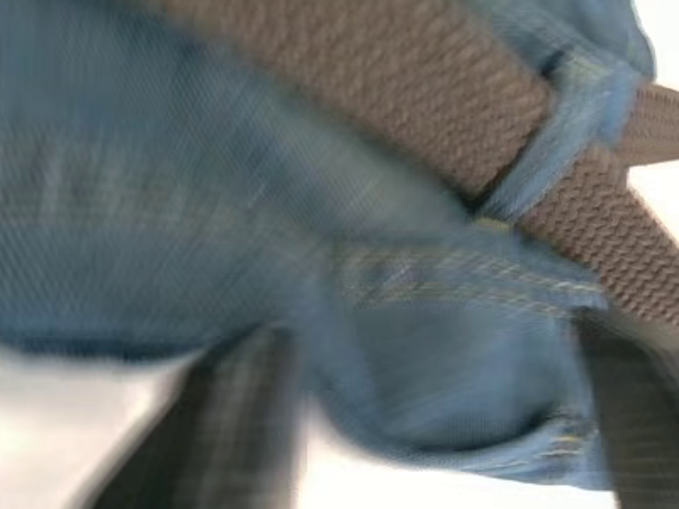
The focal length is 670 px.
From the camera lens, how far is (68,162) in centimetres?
9.9

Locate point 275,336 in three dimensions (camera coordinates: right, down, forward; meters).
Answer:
(-0.008, 0.011, 0.090)

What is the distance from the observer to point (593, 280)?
14.6cm

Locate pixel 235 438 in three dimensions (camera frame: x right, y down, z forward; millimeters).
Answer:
(-11, 19, 70)

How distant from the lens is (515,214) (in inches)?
5.60

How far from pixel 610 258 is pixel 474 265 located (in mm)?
40

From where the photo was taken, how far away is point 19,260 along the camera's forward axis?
3.71 inches

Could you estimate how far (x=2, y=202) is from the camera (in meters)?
0.092

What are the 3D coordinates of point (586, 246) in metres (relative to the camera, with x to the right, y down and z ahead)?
(0.056, -0.002, 0.148)

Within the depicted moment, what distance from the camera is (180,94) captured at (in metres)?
0.108

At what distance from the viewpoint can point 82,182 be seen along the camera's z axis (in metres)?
0.101

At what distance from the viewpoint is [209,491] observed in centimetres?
6.4

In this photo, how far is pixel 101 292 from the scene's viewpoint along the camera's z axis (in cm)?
10.0
